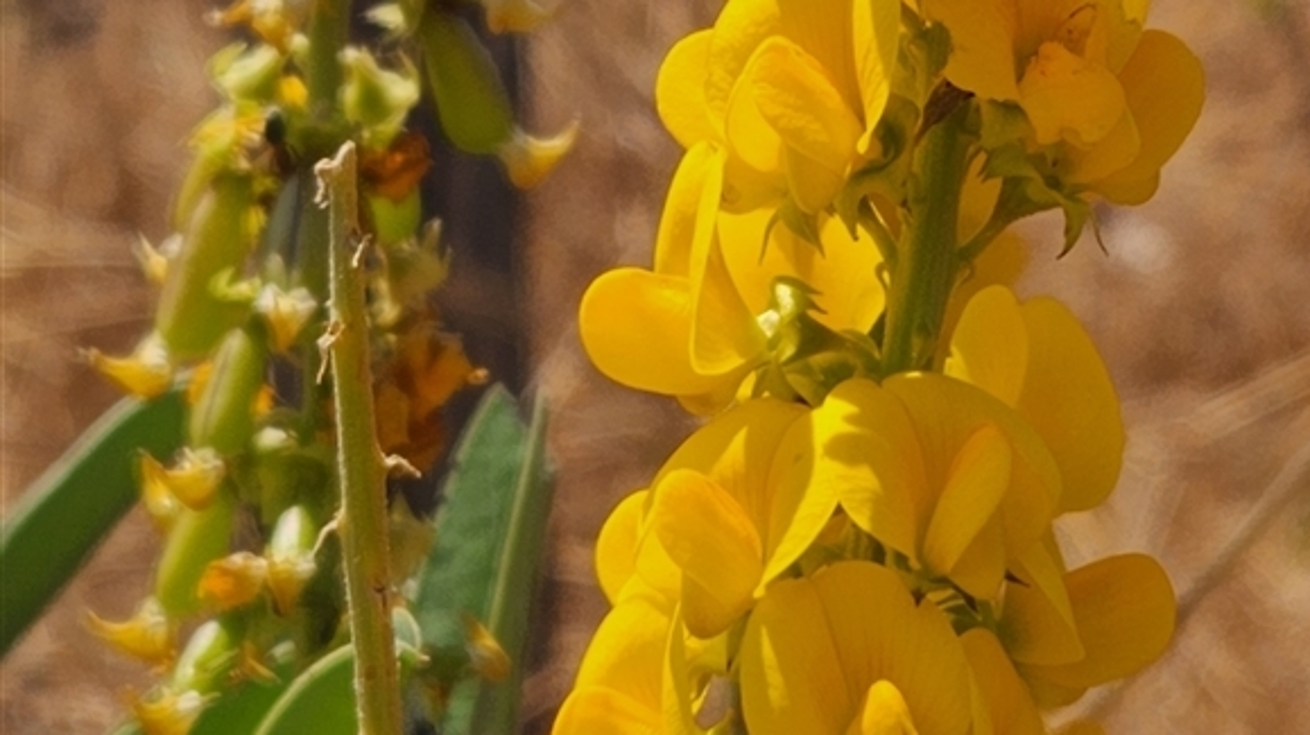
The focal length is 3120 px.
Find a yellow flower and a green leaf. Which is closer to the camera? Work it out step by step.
Yellow flower: at (716, 290), depth ≈ 29.9 cm
Green leaf: at (489, 589), depth ≈ 37.3 cm
Comparison: 29.9 < 37.3
Closer to the camera: yellow flower
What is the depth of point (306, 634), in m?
0.333
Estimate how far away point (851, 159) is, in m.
0.284
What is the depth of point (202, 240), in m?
0.341
